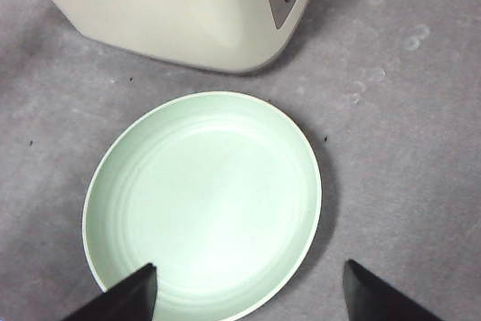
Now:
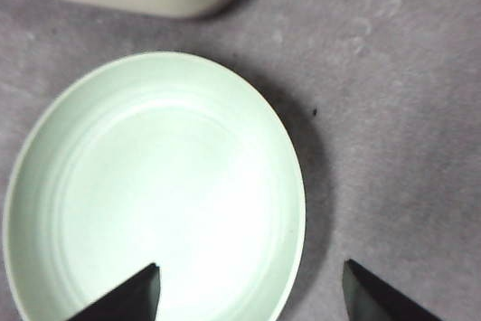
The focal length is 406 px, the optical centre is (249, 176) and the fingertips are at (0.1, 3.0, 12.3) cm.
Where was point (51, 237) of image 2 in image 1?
[117, 222]
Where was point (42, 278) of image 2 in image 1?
[108, 250]
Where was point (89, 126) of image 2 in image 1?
[157, 142]
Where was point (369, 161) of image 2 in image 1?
[364, 172]
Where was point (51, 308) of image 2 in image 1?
[113, 272]
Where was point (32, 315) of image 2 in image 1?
[100, 273]
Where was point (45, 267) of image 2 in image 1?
[110, 242]
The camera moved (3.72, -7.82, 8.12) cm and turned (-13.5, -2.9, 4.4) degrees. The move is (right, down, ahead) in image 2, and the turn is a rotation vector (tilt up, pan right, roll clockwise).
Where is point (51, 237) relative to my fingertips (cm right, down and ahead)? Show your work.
Match in image 1: (117, 222)
Lens distortion: small
With the camera's turn undone = (117, 222) rotated by (13.5, 2.9, -4.4) degrees = (140, 135)
Parallax in y = 135 - 237 = -102 px
Pixels from centre = 135 - 176 = -41 px
Depth = (focal length * move down - pixels from centre * move ahead) / parallax = (406 * (-7.82) - (-41) * 8.12) / (-102) = (-3174.92 - (-332.92)) / (-102) = -2842 / (-102) = 27.9 cm
Right of the camera ~ -13.4 cm
Down from the camera ~ 4.1 cm
From the fingertips = (right, down, depth) - fingertips = (-13.4, 4.1, 27.9) - (0.1, 3.0, 12.3) = (-13.5, 1.1, 15.6) cm
If I closed now, would that point be between the fingertips? no
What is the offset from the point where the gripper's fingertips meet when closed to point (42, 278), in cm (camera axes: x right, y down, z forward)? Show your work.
Match in image 1: (108, 250)
Lens distortion: small
With the camera's turn undone = (108, 250) rotated by (13.5, 2.9, -4.4) degrees = (135, 163)
Parallax in y = 163 - 278 = -115 px
Pixels from centre = 163 - 176 = -13 px
Depth = (focal length * move down - pixels from centre * move ahead) / parallax = (406 * (-7.82) - (-13) * 8.12) / (-115) = (-3174.92 - (-105.56)) / (-115) = -3069.36 / (-115) = 26.7 cm
Right of the camera ~ -13.5 cm
Down from the camera ~ 6.6 cm
From the fingertips = (right, down, depth) - fingertips = (-13.5, 6.6, 26.7) - (0.1, 3.0, 12.3) = (-13.6, 3.6, 14.4) cm
If I closed now, would that point be between the fingertips? no
